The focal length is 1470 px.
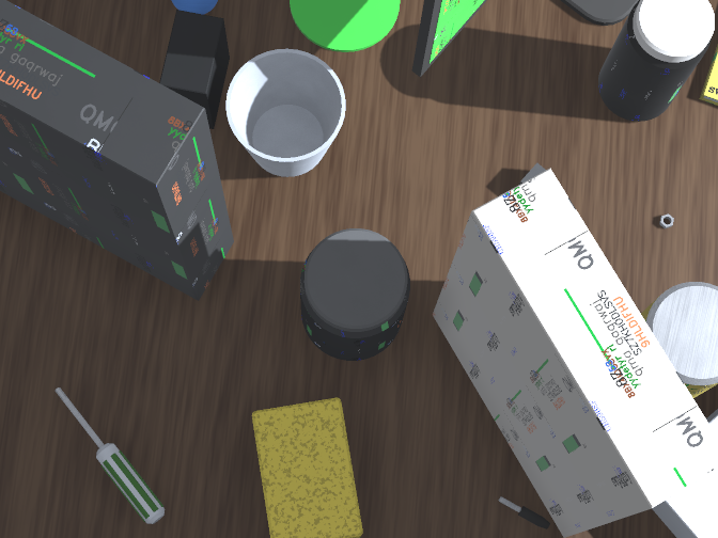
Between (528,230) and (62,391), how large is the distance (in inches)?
16.70

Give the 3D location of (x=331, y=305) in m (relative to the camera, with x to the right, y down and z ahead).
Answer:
(-0.019, 0.025, 1.005)

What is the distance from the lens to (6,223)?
1.133 m

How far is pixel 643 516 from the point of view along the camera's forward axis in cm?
109.4

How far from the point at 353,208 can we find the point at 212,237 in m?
0.142

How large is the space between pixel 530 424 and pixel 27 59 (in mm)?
408

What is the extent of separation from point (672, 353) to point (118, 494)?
41.7 cm

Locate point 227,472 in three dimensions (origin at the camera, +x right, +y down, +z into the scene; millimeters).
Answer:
(-98, 152, 1093)

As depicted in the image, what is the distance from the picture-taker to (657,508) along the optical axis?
3.542ft

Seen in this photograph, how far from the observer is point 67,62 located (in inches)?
33.13

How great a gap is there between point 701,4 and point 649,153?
0.506 ft

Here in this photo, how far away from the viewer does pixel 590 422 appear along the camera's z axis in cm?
83.3

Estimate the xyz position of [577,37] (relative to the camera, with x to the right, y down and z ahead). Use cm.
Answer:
(17.7, -18.7, 118.2)

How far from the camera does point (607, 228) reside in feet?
3.758

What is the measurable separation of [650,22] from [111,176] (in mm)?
410

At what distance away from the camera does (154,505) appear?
1.069m

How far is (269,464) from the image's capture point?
41.51 inches

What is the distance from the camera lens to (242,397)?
1.106 meters
